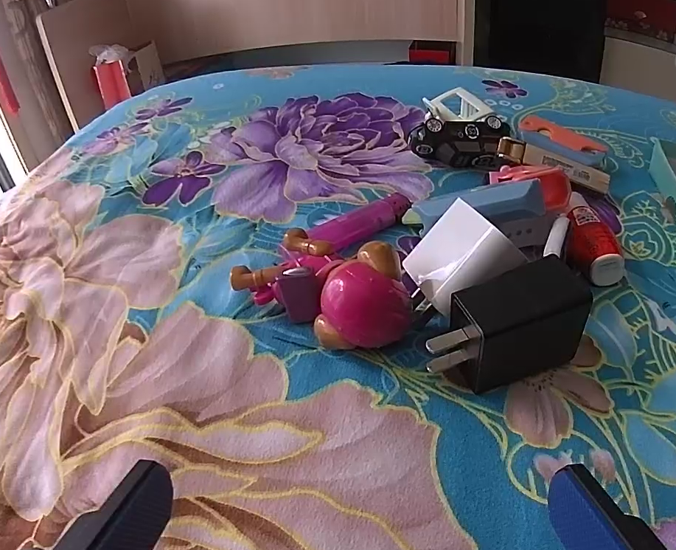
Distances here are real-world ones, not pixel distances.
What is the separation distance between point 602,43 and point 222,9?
126.8cm

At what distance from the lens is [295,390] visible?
186mm

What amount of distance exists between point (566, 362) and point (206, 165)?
295 mm

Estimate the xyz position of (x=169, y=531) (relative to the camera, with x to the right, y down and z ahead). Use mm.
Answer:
(-66, 95, 144)

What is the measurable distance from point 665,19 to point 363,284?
1685 mm

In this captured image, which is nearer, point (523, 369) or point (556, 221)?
point (523, 369)

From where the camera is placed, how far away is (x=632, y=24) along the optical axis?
1134 mm

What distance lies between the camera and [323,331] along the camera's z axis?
193 millimetres

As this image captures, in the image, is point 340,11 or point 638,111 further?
point 340,11

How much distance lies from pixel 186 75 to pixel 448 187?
1.506 metres

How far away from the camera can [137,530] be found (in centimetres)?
8.4

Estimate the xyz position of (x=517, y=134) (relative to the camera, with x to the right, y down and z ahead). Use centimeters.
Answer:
(14.6, -12.0, 34.4)

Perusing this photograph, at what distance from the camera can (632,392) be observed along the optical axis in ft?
0.537

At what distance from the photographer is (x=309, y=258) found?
21.3cm

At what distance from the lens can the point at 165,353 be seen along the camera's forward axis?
8.15 inches

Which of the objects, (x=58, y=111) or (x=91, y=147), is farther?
(x=58, y=111)

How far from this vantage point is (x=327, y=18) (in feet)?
4.553

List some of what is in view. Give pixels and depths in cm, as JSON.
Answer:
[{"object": "red glue bottle", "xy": [593, 246], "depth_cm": 21.5}, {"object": "white charger", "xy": [463, 255], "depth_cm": 18.5}, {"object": "magenta marker", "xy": [361, 221], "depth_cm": 25.7}, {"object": "grey-blue box", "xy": [502, 207], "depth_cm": 21.3}, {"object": "black toy car", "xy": [457, 136], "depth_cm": 29.8}, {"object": "floral blanket", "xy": [217, 475], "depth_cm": 16.0}]
